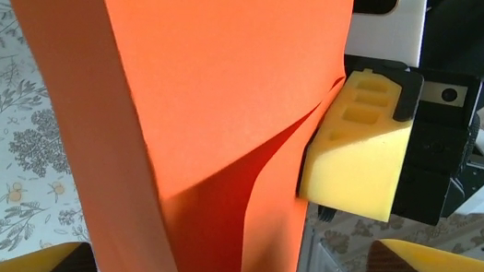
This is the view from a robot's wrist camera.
In the camera's picture, would you move the gripper up or down to point at the orange paper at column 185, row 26?
Answer:
Up
